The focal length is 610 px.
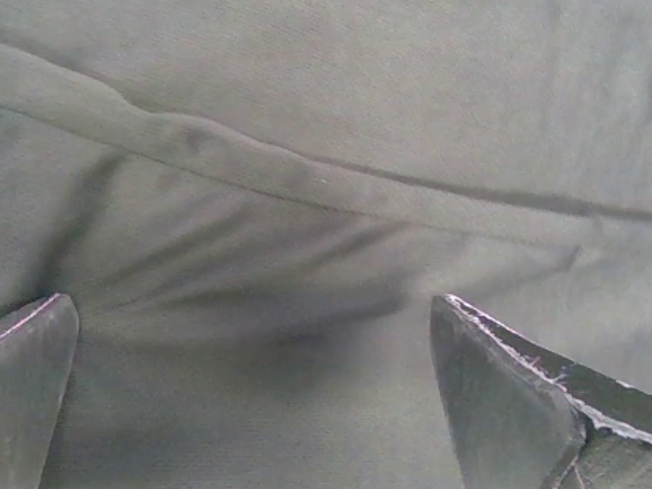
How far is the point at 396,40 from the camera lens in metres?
0.166

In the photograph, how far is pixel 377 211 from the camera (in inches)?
6.82

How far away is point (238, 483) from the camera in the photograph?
0.571 ft

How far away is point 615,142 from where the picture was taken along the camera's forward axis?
199 mm

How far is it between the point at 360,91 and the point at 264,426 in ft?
0.316

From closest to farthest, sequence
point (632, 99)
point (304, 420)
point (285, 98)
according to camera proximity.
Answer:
point (285, 98), point (304, 420), point (632, 99)

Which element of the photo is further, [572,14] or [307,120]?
[572,14]

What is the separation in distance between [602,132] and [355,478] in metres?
0.131

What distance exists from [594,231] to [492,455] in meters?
0.116

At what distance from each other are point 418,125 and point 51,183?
0.099 metres

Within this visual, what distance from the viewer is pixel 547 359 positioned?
0.105 m

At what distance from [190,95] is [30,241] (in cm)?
5.3

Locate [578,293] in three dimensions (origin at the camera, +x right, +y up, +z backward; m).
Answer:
(0.082, -0.015, -0.205)

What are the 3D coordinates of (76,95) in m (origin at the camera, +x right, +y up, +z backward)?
(-0.059, 0.035, -0.139)

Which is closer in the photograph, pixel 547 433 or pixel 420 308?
pixel 547 433

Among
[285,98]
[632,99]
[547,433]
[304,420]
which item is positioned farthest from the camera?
[632,99]

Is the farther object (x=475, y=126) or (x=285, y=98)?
(x=475, y=126)

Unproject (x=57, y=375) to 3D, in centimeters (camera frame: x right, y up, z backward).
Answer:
(-6.0, -2.9, -13.5)

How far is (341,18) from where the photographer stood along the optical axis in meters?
0.159

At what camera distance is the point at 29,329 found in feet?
0.389

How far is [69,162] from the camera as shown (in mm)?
142

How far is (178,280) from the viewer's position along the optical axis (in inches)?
6.18

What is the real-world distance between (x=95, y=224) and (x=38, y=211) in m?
0.013
